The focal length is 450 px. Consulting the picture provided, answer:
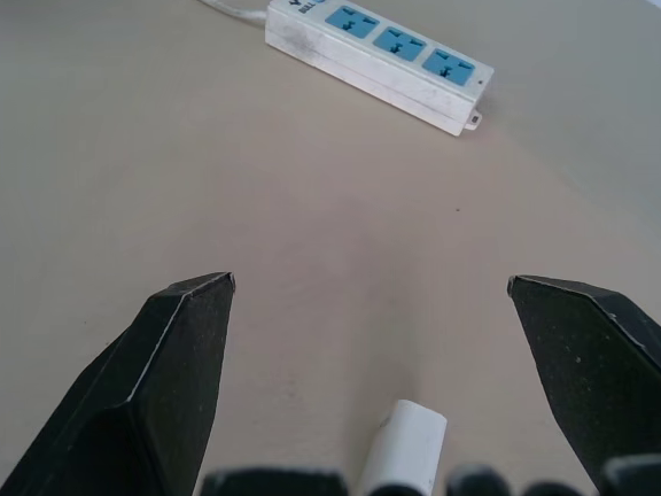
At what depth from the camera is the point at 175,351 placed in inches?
2.71

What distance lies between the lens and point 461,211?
0.31 meters

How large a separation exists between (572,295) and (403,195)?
23.1cm

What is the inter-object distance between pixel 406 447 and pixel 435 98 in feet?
0.77

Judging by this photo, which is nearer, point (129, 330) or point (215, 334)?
point (129, 330)

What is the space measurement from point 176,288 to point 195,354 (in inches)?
0.50

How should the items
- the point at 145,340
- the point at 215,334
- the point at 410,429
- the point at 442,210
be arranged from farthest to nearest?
1. the point at 442,210
2. the point at 410,429
3. the point at 215,334
4. the point at 145,340

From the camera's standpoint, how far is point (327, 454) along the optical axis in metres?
0.20

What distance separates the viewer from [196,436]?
0.08 m

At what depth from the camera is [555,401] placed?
83 millimetres

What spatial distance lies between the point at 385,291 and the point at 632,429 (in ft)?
0.64

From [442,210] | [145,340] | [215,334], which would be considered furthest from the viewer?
[442,210]

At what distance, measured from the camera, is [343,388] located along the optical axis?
22.2 cm

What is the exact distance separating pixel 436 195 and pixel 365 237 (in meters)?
0.07

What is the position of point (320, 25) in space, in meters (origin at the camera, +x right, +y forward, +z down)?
(-0.007, 0.327, -0.162)

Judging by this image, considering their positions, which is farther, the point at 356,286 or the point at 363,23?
the point at 363,23

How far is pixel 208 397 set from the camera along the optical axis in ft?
0.27

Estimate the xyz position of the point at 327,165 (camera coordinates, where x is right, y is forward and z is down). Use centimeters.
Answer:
(-0.2, 30.5, -5.5)

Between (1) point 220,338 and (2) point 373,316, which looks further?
(2) point 373,316

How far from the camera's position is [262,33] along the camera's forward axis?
37.0cm

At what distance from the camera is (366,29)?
0.33 m

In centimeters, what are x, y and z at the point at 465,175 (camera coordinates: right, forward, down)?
(9.9, 32.9, -5.3)

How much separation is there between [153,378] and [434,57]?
32.8cm
